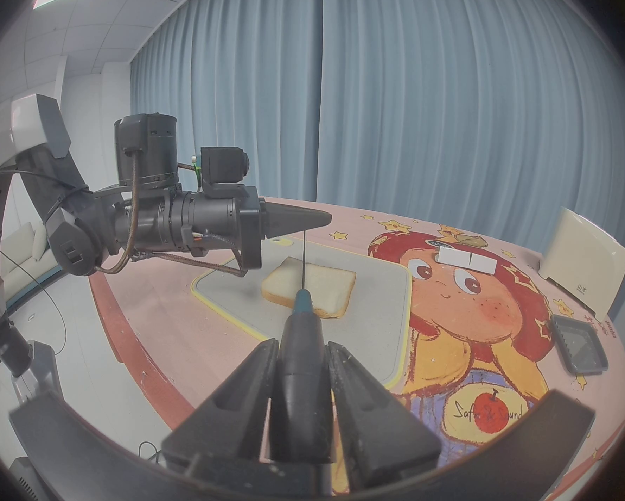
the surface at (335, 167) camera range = 96 cm
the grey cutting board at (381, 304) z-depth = 20 cm
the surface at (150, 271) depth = 23 cm
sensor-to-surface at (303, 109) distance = 85 cm
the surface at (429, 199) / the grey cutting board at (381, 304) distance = 90 cm
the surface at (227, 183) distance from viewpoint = 14 cm
